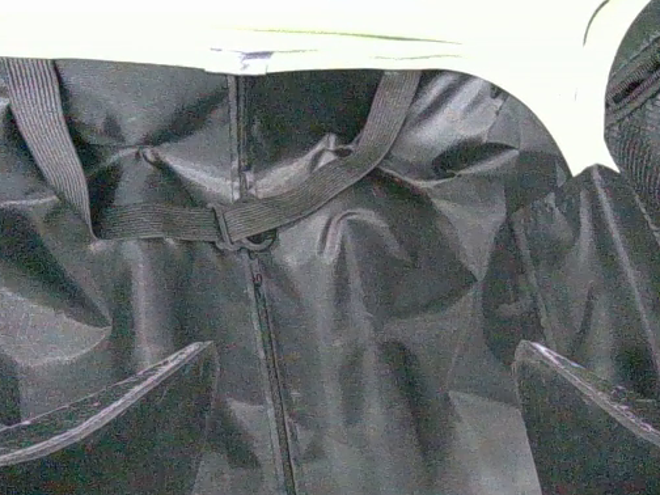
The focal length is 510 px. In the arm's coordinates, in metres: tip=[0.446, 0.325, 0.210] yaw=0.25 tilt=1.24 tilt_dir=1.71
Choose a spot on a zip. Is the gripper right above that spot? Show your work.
Zip: pixel (655, 68)
Going straight down, the gripper lands at: (277, 417)
Offset right in the image ≈ 0.194 m
Offset up in the image ≈ 0.194 m
Image right, in the arm's axes = (cos(yaw), sin(yaw)) = (cos(0.25), sin(0.25)) = (0.969, 0.247)
Image up, in the arm's axes = (-sin(yaw), cos(yaw)) = (-0.247, 0.969)
Move = offset right × image right + offset up × image up = 0.194 × (0.969, 0.247) + 0.194 × (-0.247, 0.969) = (0.140, 0.236) m
New position = tip + move = (0.446, 0.325) + (0.140, 0.236) = (0.586, 0.561) m
Length of the move = √(0.140² + 0.236²) = 0.274 m
Lined up (within 0.02 m)? 0.274 ≥ 0.02, so no
